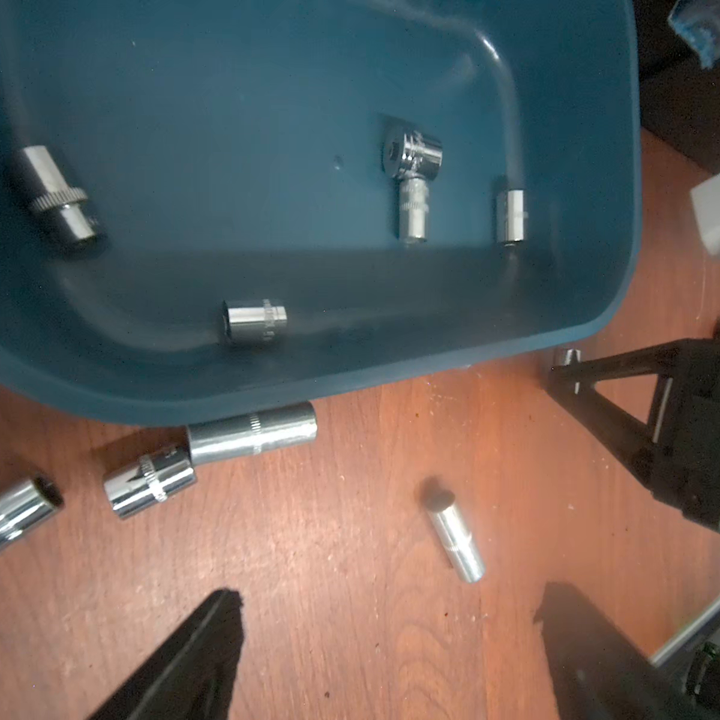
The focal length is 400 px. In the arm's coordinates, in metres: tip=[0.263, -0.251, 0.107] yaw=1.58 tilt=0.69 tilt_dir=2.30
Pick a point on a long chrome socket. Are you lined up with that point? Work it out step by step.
Long chrome socket: pixel (252, 434)
Where the gripper would land if it went straight down: (282, 479)
Offset right in the image ≈ -0.016 m
Offset up in the image ≈ 0.024 m
Image right, in the arm's axes = (cos(yaw), sin(yaw)) = (cos(1.58), sin(1.58)) = (-0.009, 1.000)
Image up, in the arm's axes = (-sin(yaw), cos(yaw)) = (-1.000, -0.009)
Move = offset right · image right + offset up · image up = -0.016 · (-0.009, 1.000) + 0.024 · (-1.000, -0.009) = (-0.024, -0.016) m
New position = tip + move = (0.263, -0.251) + (-0.024, -0.016) = (0.239, -0.267) m
Length of the move = √((-0.024)² + (-0.016)²) = 0.029 m
Lined up (within 0.02 m)? 0.029 ≥ 0.02, so no
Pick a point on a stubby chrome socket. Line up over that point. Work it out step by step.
Stubby chrome socket: pixel (149, 483)
Where the gripper would land if it went straight down: (282, 479)
Offset right in the image ≈ -0.050 m
Offset up in the image ≈ 0.011 m
Image right, in the arm's axes = (cos(yaw), sin(yaw)) = (cos(1.58), sin(1.58)) = (-0.009, 1.000)
Image up, in the arm's axes = (-sin(yaw), cos(yaw)) = (-1.000, -0.009)
Move = offset right · image right + offset up · image up = -0.050 · (-0.009, 1.000) + 0.011 · (-1.000, -0.009) = (-0.011, -0.050) m
New position = tip + move = (0.263, -0.251) + (-0.011, -0.050) = (0.252, -0.301) m
Length of the move = √((-0.011)² + (-0.050)²) = 0.051 m
Lined up to begin with (within 0.02 m)? 0.051 ≥ 0.02, so no
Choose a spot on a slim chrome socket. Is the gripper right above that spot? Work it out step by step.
Slim chrome socket: pixel (455, 529)
Where the gripper would land if it went straight down: (282, 479)
Offset right in the image ≈ 0.086 m
Offset up in the image ≈ -0.035 m
Image right, in the arm's axes = (cos(yaw), sin(yaw)) = (cos(1.58), sin(1.58)) = (-0.009, 1.000)
Image up, in the arm's axes = (-sin(yaw), cos(yaw)) = (-1.000, -0.009)
Move = offset right · image right + offset up · image up = 0.086 · (-0.009, 1.000) + (-0.035) · (-1.000, -0.009) = (0.034, 0.086) m
New position = tip + move = (0.263, -0.251) + (0.034, 0.086) = (0.297, -0.165) m
Length of the move = √(0.034² + 0.086²) = 0.092 m
Lined up (within 0.02 m)? 0.092 ≥ 0.02, so no
